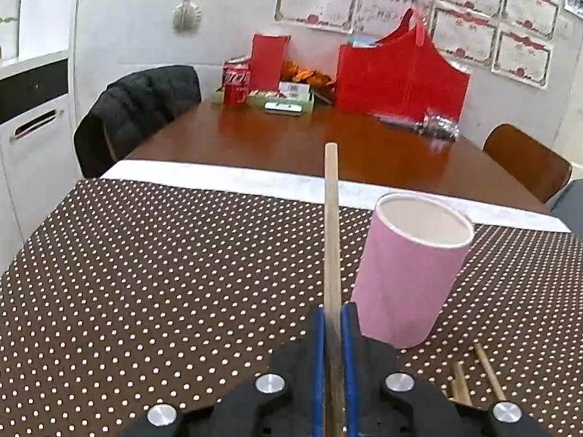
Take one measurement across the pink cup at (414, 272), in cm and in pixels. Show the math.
Real size ≈ 7.4 cm
Opposite edges: (363, 253), (452, 286)
Size in the image = √((452 − 363)² + (286 − 253)²) = 95 px
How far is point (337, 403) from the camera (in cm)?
10.4
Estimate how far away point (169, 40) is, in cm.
102.0
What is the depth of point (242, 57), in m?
1.031
